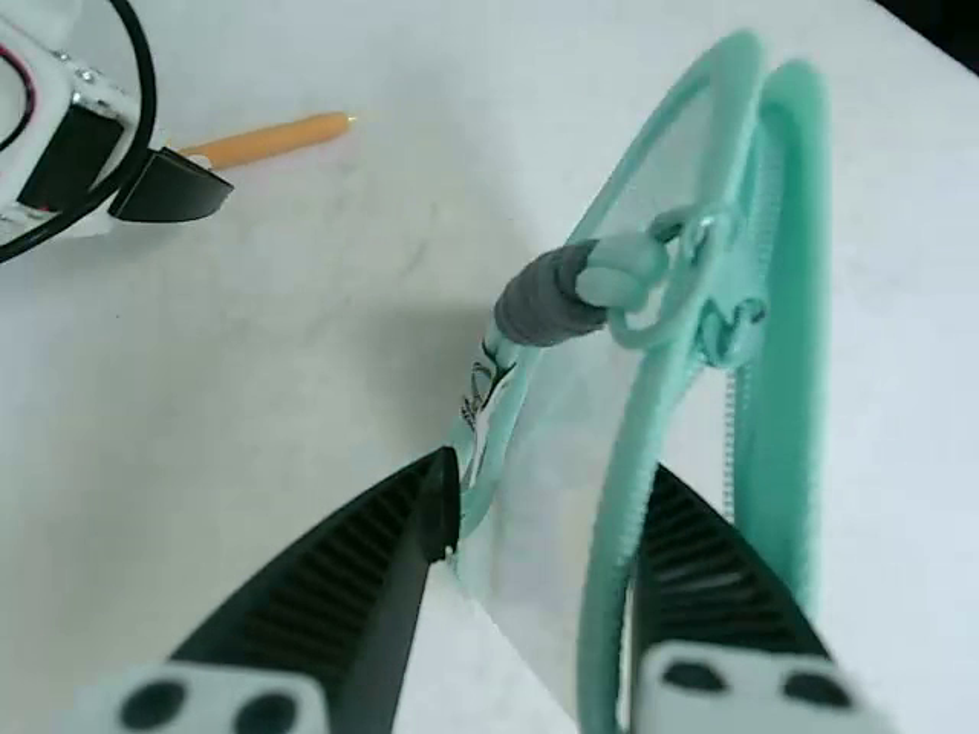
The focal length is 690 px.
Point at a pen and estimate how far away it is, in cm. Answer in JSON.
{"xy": [276, 136], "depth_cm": 31.0}
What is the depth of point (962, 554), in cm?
33.5
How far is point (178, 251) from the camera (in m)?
0.309
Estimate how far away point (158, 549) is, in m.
0.289
